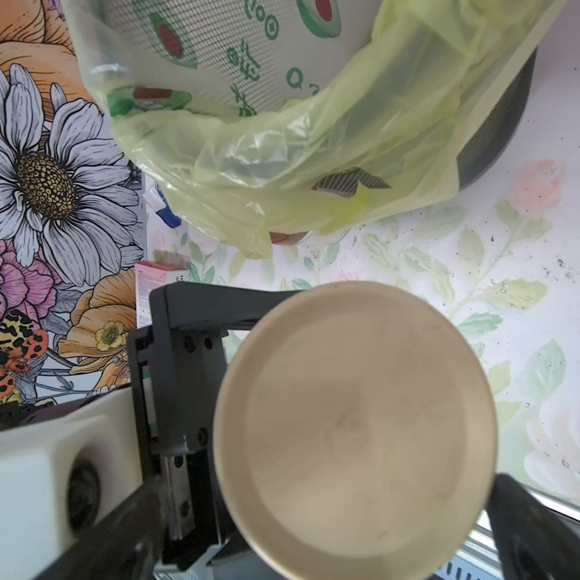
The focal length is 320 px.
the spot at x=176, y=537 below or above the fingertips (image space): Below.
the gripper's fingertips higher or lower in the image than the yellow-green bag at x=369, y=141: Lower.
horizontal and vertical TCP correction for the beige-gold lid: Right: 0.3 inches, up: 0.7 inches.
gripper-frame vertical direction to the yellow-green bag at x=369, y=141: Up.
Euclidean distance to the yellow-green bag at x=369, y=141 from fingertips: 4.1 inches.
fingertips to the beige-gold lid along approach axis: 0.3 inches.
